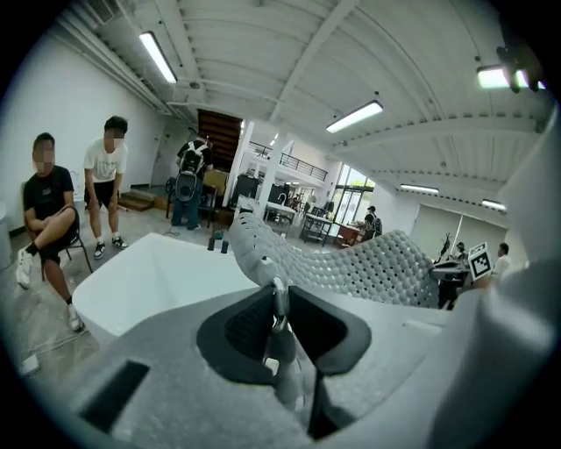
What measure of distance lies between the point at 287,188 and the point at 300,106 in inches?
80.50

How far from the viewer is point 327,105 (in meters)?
1.832

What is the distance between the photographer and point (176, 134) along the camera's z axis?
317.8 centimetres

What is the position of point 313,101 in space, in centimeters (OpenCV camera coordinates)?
(58.7, -213.0, 183.2)

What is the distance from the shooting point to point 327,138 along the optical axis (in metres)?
2.985

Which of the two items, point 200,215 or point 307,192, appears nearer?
point 200,215

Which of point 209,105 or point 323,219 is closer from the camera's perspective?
point 209,105

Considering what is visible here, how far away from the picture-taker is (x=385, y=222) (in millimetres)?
4820

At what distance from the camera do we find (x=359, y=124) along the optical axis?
6.555 ft

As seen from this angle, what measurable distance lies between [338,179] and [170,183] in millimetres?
6834

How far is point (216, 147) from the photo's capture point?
3.541m

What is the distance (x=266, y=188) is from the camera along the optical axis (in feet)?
10.182

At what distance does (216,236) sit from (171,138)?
3.794 m

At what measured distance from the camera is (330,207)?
582.5 cm

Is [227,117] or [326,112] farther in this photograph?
[227,117]

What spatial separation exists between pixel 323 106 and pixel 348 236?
3495 mm

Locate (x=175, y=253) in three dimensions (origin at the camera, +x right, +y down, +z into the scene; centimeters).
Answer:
(-74.2, 23.3, 78.3)
